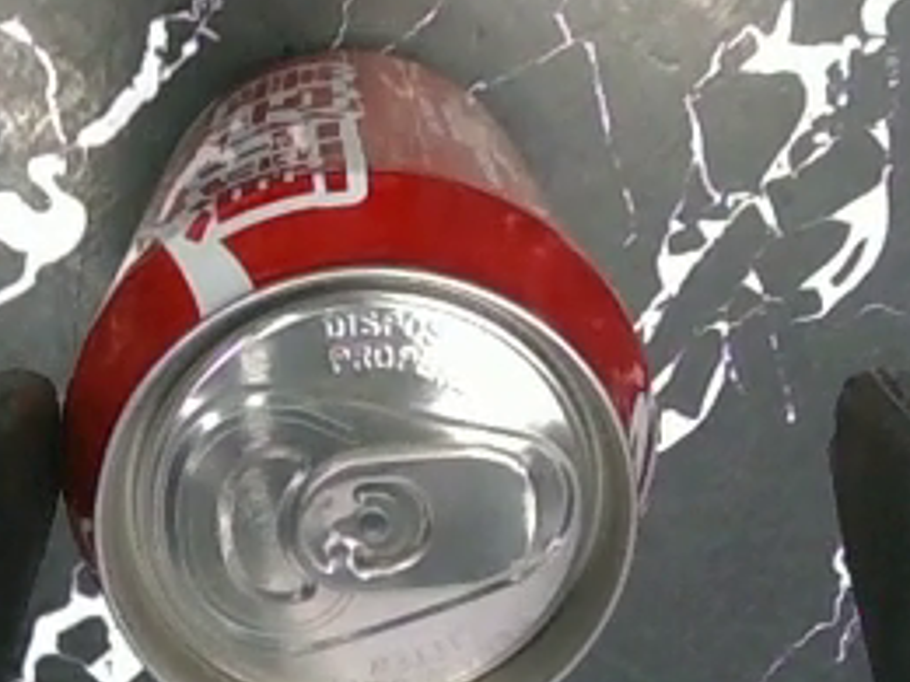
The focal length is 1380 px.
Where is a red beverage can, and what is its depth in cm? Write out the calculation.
Pixel: (362, 407)
Opposite edges: (107, 587), (586, 257)
Span in the image = √((586 − 107)² + (587 − 257)²) = 582 px
Real span ≈ 5.8 cm
Distance from the camera = focal length × real span / span in the image = 1380 × 5.8 / 582 = 13.8 cm
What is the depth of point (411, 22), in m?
0.239
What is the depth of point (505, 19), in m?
0.241
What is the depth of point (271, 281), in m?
0.130
